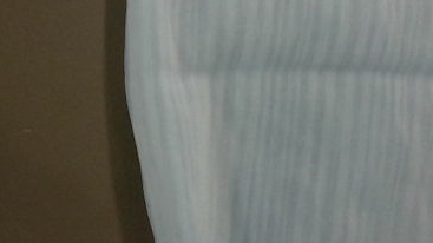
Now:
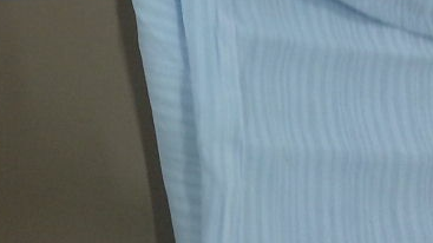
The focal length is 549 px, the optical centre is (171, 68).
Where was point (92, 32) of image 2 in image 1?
out of view
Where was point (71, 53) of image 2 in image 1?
out of view
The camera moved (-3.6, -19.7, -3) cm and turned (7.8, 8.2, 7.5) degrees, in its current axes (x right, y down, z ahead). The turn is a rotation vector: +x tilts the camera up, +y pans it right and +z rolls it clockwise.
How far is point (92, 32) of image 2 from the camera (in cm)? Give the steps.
Same point in image 1: out of view, so can't triangulate
Depth by eye ≈ 21.9 cm
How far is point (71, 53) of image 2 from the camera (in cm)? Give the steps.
Same point in image 1: out of view, so can't triangulate
Depth by eye ≈ 21.6 cm
